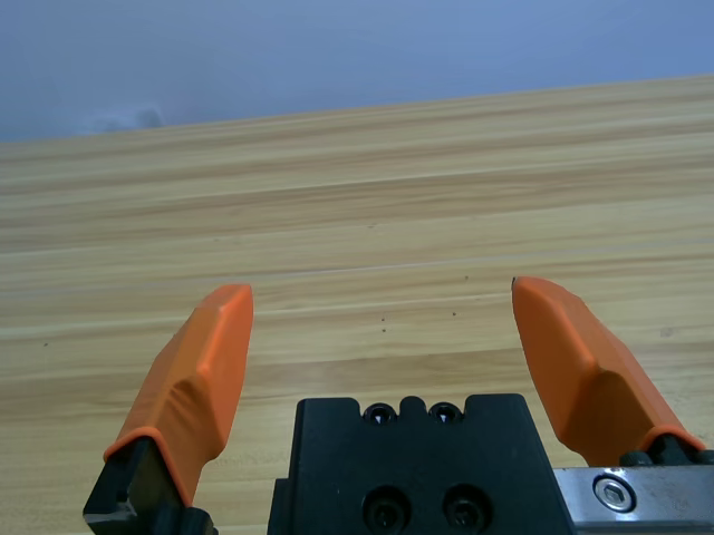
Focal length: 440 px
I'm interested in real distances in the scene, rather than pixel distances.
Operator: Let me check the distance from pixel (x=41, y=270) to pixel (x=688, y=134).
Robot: 103.4 centimeters.
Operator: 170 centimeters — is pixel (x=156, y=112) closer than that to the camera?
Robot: Yes.
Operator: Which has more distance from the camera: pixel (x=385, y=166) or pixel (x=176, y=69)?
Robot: Pixel (x=176, y=69).
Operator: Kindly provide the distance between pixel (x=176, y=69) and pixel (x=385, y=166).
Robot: 54.3 centimeters.
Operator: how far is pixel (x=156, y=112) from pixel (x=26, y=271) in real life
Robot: 55.4 centimeters.
